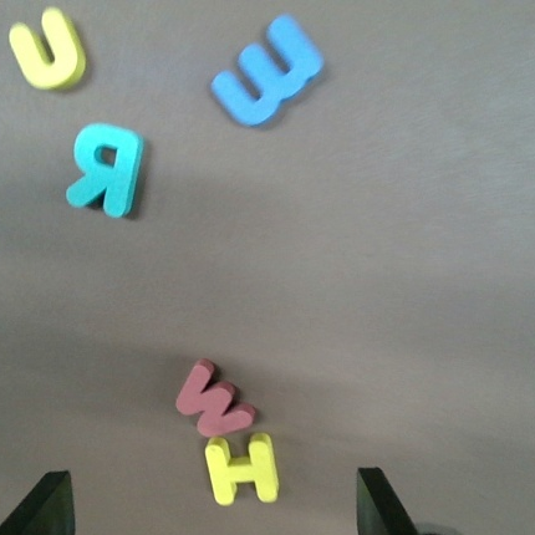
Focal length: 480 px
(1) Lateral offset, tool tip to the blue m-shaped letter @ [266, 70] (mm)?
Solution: Right 18 mm
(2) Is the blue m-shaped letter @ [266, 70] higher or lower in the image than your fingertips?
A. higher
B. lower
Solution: A
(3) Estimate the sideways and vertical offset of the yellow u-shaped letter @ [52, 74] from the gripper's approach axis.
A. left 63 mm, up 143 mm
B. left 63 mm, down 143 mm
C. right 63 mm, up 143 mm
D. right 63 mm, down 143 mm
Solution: A
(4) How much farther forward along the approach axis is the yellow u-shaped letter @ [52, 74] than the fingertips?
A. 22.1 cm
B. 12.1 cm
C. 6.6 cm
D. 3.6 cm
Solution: D
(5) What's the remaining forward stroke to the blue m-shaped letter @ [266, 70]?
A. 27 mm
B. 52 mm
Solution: A
